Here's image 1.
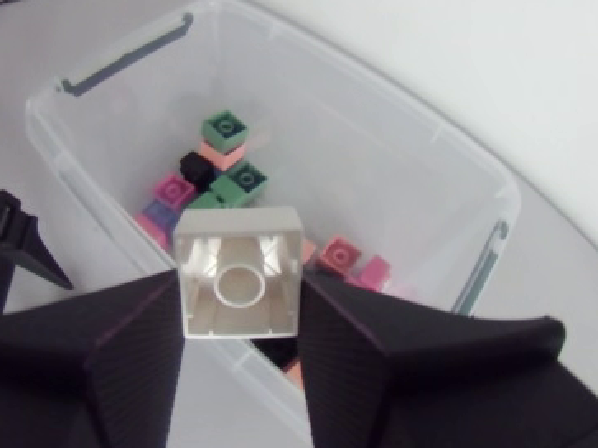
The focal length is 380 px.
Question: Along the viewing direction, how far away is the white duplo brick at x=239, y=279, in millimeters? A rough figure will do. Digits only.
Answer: 105

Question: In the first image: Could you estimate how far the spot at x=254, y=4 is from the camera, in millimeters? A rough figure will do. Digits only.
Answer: 576

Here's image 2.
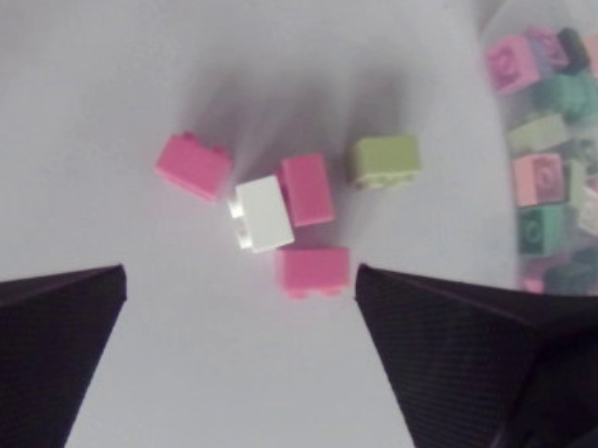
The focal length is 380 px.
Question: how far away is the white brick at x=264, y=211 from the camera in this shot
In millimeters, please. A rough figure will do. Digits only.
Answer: 170

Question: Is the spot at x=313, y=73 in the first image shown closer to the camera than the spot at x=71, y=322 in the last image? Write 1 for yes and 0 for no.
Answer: 0

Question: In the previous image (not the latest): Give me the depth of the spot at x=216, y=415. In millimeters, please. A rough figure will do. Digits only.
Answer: 282

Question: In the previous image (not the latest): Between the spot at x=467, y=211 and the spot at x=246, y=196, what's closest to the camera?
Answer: spot at x=467, y=211

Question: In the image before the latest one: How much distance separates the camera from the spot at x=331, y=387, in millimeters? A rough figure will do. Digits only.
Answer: 77

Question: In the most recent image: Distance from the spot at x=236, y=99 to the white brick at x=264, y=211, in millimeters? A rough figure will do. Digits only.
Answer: 74

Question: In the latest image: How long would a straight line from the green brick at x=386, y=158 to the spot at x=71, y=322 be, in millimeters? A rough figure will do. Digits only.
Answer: 154

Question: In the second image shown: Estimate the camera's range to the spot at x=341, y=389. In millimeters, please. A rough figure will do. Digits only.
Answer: 205

